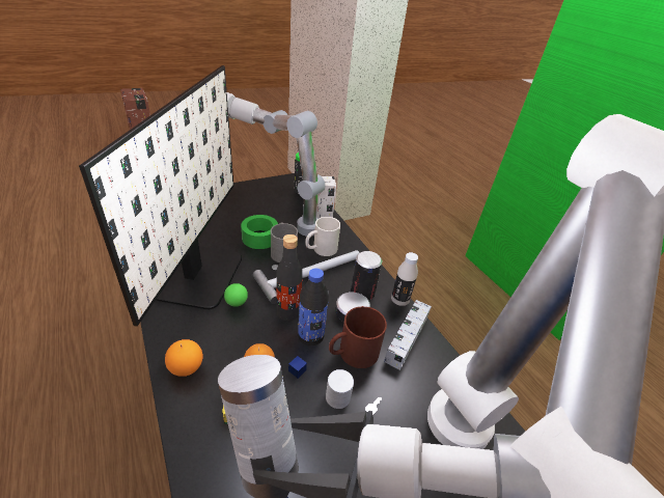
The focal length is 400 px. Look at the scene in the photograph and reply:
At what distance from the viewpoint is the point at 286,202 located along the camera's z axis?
1.38 meters

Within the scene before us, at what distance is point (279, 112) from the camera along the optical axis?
1238mm

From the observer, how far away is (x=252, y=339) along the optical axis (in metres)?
0.92

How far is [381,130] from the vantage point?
211.1cm

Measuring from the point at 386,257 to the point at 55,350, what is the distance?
60.35 inches

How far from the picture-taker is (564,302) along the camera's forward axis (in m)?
0.56

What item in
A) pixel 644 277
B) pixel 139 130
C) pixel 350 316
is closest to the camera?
pixel 644 277

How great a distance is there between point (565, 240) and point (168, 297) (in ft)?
2.82

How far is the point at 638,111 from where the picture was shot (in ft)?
4.35

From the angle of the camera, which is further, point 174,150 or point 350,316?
point 350,316

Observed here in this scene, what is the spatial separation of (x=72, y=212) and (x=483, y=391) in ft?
7.71

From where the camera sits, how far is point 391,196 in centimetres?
266.3

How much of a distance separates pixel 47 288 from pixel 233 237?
1144 mm

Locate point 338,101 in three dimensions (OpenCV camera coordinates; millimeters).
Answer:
(33, -733, 1979)

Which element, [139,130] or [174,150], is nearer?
[139,130]

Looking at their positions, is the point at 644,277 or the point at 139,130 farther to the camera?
the point at 139,130

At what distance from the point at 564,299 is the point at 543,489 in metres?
0.29

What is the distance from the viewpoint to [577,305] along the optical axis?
42.4cm

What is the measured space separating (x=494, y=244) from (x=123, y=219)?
1778 millimetres

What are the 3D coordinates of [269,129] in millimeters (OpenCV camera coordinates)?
(-195, -372, 1241)

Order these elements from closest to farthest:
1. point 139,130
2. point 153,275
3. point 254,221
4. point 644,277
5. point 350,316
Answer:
point 644,277, point 139,130, point 153,275, point 350,316, point 254,221

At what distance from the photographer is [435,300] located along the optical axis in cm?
193.5

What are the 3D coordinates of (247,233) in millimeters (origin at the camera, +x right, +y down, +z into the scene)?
(-244, -43, 1152)
